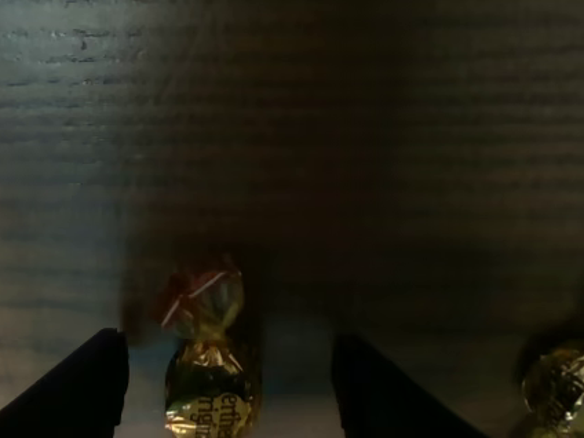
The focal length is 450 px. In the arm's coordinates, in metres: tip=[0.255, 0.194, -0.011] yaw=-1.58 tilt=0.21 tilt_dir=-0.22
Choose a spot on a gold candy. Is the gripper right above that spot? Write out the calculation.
Gold candy: at (208, 347)
Going straight down, the gripper lands at: (240, 328)
Offset right in the image ≈ -0.006 m
Offset up in the image ≈ 0.003 m
Image right, in the arm's axes = (cos(yaw), sin(yaw)) = (cos(-1.58), sin(-1.58)) = (-0.009, -1.000)
Image up, in the arm's axes = (-sin(yaw), cos(yaw)) = (1.000, -0.009)
Move = offset right · image right + offset up · image up = -0.006 · (-0.009, -1.000) + 0.003 · (1.000, -0.009) = (0.003, 0.006) m
Goal = tip + move = (0.255, 0.194) + (0.003, 0.006) = (0.258, 0.200) m
Distance to move = √(0.003² + 0.006²) = 0.007 m
Lined up (within 0.02 m)? 0.007 < 0.02, so yes
